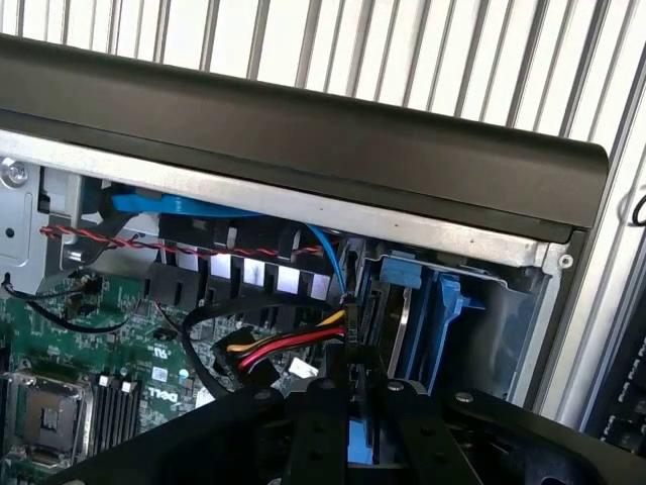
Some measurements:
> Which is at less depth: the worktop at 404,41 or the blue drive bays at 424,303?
The blue drive bays.
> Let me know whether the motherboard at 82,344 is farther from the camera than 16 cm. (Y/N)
Y
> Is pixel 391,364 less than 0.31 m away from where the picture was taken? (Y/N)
Y
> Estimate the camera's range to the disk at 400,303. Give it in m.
It's 0.172 m away.
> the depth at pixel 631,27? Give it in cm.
Estimated at 28.0 cm.
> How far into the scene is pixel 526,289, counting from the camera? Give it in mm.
Approximately 158 mm.
